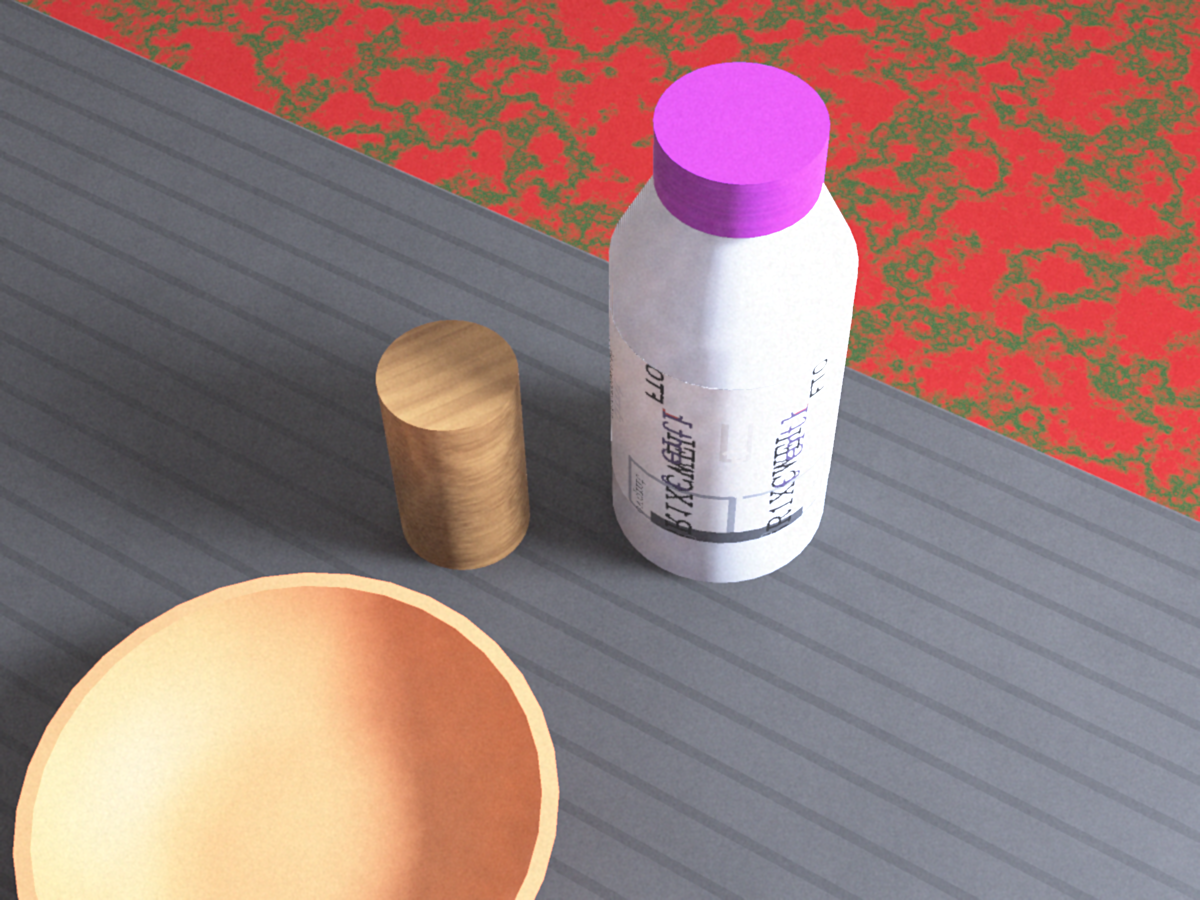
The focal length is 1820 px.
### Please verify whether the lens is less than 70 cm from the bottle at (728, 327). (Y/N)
Y.

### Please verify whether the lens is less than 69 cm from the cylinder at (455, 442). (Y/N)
Y.

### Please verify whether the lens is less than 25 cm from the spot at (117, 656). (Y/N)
N.

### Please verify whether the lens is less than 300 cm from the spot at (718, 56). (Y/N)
Y.

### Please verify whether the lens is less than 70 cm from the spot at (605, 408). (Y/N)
Y.

